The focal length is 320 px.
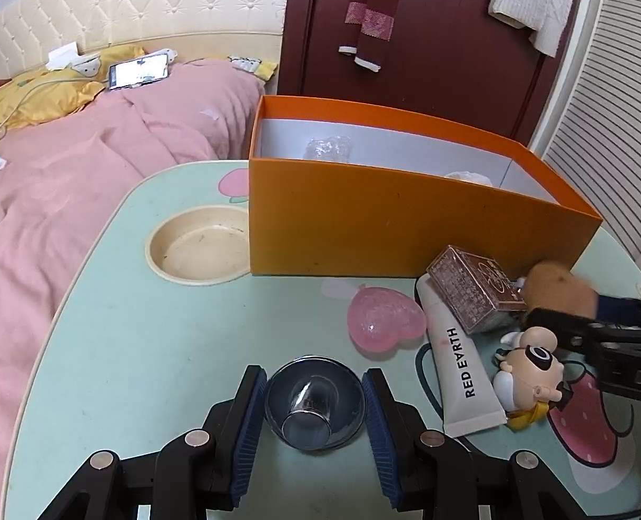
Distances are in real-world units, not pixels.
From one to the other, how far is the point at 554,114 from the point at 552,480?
42.84 inches

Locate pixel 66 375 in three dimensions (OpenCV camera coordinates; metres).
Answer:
(-0.117, 0.049, 0.108)

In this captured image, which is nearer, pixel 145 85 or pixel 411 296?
pixel 411 296

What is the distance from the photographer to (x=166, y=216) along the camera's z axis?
20.5cm

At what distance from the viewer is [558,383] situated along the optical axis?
0.106 metres

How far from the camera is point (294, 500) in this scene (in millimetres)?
90

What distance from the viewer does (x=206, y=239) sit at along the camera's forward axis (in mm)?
211

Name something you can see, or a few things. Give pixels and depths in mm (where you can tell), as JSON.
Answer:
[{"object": "pink heart dish", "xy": [385, 317], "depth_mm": 144}, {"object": "white tube", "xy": [461, 370], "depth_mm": 127}, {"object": "orange box", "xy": [393, 228], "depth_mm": 156}, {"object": "dark red door", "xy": [419, 22]}, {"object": "small figurine", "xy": [530, 365], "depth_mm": 110}, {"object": "green table", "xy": [129, 365], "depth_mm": 120}]

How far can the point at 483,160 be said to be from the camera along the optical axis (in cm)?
26.7

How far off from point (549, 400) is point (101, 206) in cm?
39.6

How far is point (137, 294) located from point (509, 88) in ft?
3.448

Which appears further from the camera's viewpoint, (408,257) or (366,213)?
(408,257)

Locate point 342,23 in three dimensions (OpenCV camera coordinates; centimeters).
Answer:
(6.2, -63.1, 69.3)

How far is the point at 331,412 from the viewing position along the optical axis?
106 millimetres

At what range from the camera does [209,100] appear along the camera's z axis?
1.670 feet

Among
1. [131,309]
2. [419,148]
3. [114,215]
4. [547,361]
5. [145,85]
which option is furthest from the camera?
[145,85]

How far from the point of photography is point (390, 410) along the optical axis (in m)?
0.085

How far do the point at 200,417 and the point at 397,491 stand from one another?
0.083 meters
